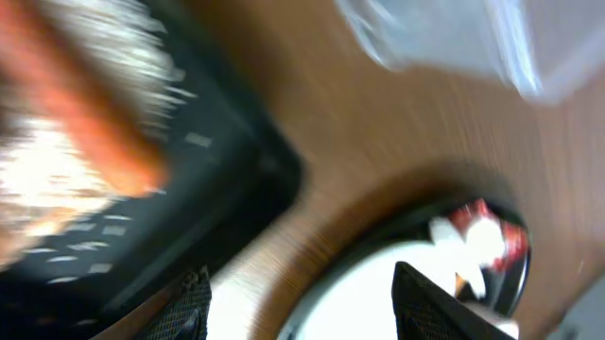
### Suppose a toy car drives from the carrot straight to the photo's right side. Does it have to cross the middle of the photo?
Yes

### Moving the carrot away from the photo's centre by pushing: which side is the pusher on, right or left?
Right

